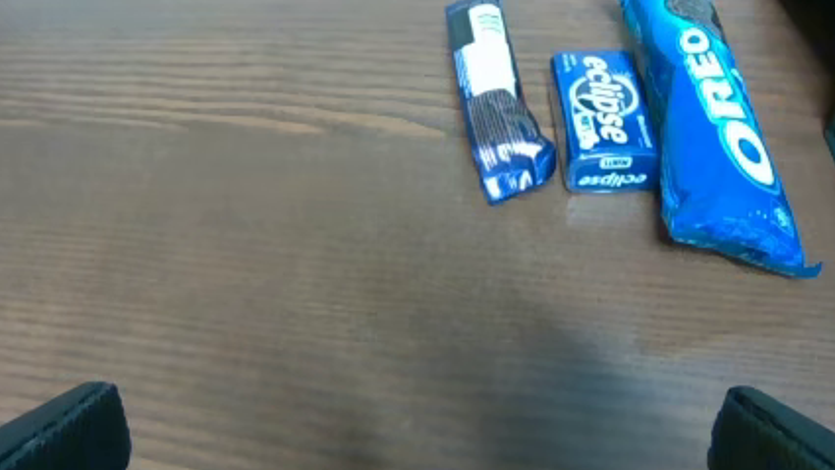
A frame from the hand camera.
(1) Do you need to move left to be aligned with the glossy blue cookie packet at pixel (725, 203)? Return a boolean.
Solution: False
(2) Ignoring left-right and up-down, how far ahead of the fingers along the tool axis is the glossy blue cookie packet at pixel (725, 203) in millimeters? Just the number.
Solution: 137
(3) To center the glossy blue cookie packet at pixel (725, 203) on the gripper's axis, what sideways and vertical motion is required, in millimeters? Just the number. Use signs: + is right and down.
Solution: 115, 34
